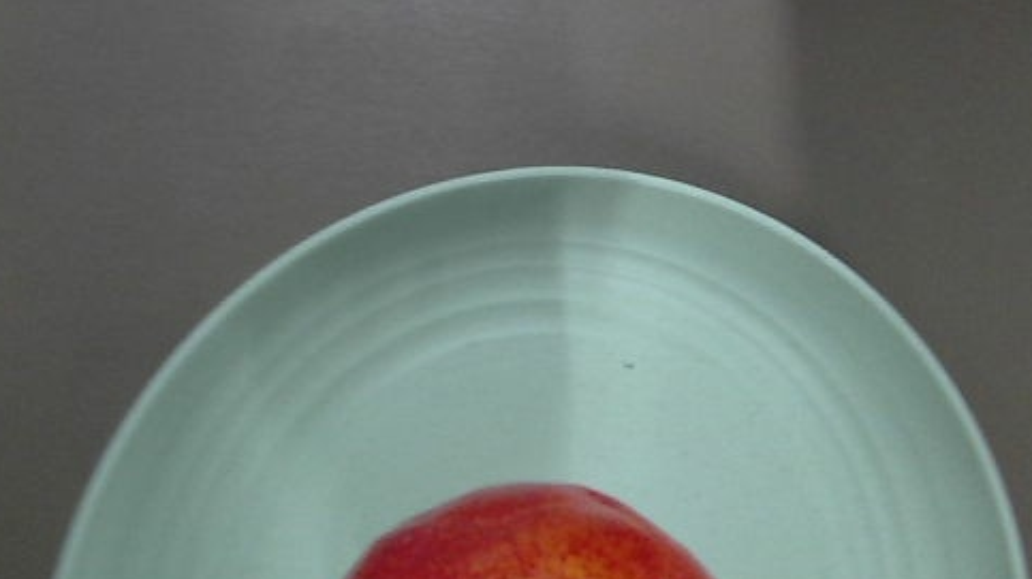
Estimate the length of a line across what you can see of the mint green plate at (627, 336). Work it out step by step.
True span ≈ 21.5 cm
Opposite edges: (116, 440), (981, 440)
Span in pixels = 981 - 116 = 865 px
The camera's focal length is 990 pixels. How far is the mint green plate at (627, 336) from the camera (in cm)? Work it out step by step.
Depth = focal length × true span / span in pixels = 990 × 21.5 / 865 = 24.6 cm
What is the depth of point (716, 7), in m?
0.289
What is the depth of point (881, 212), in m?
0.279
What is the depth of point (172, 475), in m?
0.244
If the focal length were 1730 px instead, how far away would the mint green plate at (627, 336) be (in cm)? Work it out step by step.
Depth = focal length × true span / span in pixels = 1730 × 21.5 / 865 = 43.0 cm
